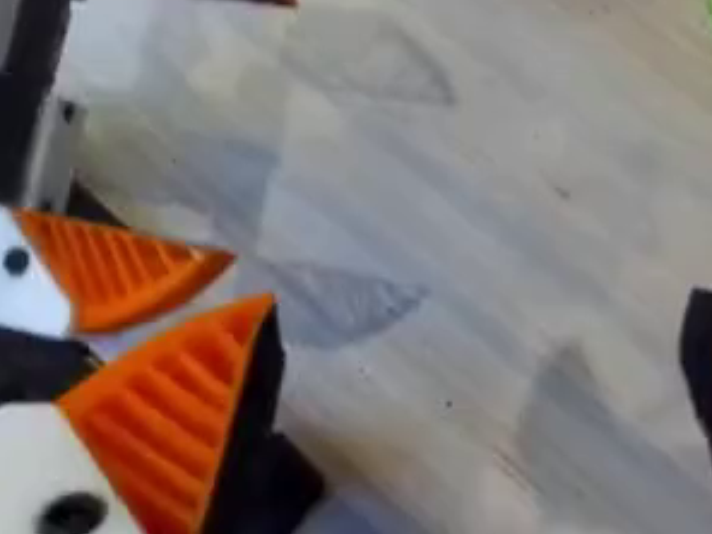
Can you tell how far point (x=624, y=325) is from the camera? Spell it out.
Forty-two centimetres
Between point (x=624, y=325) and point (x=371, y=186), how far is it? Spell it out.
Fifteen centimetres
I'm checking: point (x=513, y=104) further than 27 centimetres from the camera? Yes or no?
Yes
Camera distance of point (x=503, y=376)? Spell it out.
Forty-four centimetres
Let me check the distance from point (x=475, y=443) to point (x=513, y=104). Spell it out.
Seventeen centimetres
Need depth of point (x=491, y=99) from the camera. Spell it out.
Forty-five centimetres
